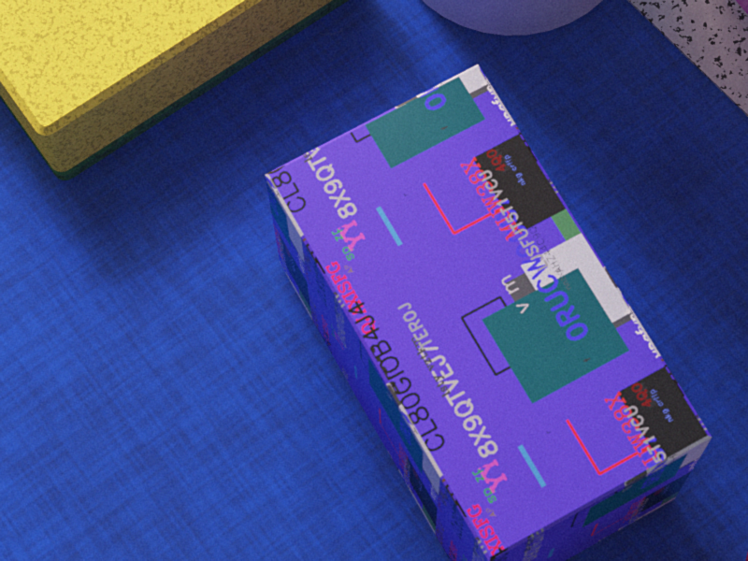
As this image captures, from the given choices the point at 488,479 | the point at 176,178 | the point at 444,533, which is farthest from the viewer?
the point at 176,178

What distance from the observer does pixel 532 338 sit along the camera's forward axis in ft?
1.66

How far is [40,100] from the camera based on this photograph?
1.861ft

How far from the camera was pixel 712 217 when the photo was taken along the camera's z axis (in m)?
0.59

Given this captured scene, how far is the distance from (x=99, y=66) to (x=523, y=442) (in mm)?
168

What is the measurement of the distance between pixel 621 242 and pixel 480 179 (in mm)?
85

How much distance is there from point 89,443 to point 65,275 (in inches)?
2.01

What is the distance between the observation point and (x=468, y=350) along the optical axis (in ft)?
1.66

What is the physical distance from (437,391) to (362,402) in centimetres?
7.0

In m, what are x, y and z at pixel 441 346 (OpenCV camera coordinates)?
(0.017, 0.016, 0.507)

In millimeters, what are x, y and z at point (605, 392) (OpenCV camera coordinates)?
(57, 28, 503)

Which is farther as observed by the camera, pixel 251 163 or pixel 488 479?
pixel 251 163

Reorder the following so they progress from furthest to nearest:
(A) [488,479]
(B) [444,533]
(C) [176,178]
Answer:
(C) [176,178] > (B) [444,533] > (A) [488,479]

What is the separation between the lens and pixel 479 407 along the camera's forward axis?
502mm

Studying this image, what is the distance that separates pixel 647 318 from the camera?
58.4cm

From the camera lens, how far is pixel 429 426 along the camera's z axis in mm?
500

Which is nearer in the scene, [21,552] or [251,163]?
[21,552]

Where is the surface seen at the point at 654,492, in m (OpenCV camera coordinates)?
(0.074, 0.056, 0.534)

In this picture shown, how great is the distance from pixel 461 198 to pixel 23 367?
5.72 inches

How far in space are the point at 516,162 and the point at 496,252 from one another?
2.5cm

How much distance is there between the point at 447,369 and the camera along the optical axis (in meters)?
0.51

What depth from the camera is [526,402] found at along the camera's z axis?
1.647 ft
